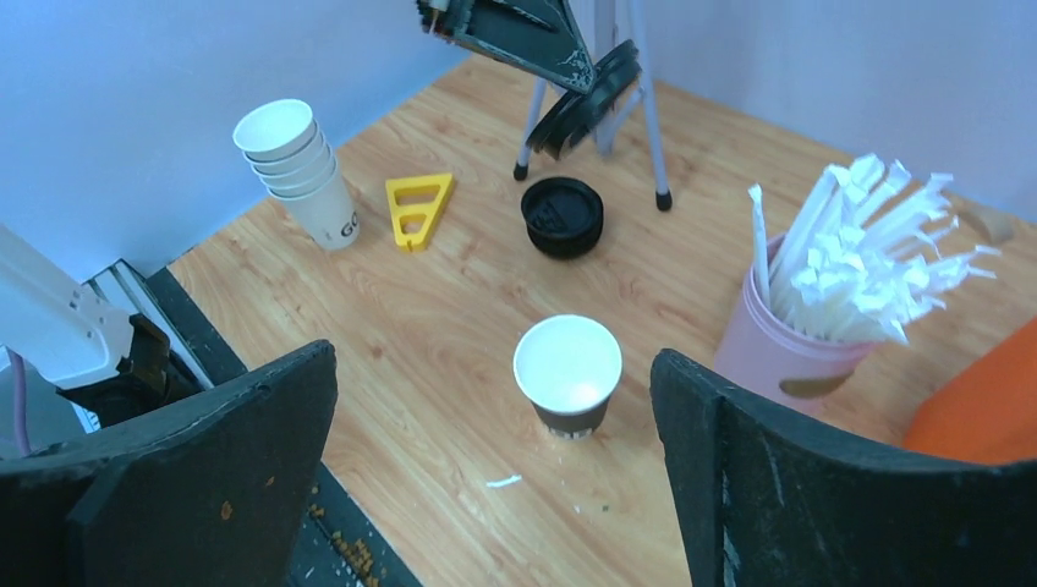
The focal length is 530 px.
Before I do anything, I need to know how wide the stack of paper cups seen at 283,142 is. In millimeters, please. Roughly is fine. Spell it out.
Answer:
Eighty-two millimetres
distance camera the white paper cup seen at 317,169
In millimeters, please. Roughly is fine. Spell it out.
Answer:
Five hundred eighty-nine millimetres
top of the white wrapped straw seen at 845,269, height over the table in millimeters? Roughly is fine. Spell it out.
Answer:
Two hundred thirty-four millimetres
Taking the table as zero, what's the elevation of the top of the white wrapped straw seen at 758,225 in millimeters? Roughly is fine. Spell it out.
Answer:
Two hundred fourteen millimetres
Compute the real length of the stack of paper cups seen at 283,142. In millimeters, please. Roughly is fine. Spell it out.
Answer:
One hundred ninety-three millimetres
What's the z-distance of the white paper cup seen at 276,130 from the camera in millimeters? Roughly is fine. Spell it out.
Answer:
Five hundred seventy-four millimetres
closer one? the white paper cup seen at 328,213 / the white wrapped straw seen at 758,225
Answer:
The white wrapped straw
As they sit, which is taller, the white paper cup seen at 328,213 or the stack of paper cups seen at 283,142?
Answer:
The stack of paper cups
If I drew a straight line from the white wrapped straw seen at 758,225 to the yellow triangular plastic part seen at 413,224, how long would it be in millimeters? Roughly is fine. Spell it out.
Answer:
Four hundred fifty millimetres
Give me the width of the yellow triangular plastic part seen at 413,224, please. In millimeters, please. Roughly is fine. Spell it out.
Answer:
Seventy-two millimetres
